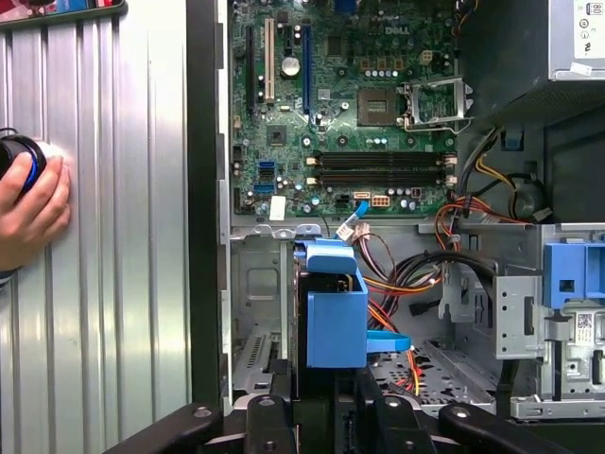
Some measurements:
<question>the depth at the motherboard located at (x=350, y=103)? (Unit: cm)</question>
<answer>40.8 cm</answer>
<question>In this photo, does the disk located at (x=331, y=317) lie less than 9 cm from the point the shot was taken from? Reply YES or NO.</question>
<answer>NO</answer>
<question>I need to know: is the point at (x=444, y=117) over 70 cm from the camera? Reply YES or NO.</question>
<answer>NO</answer>
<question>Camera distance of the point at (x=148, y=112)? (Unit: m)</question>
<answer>0.424 m</answer>
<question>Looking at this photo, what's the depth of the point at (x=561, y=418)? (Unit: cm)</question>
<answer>26.8 cm</answer>
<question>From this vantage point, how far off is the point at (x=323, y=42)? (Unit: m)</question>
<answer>0.406 m</answer>
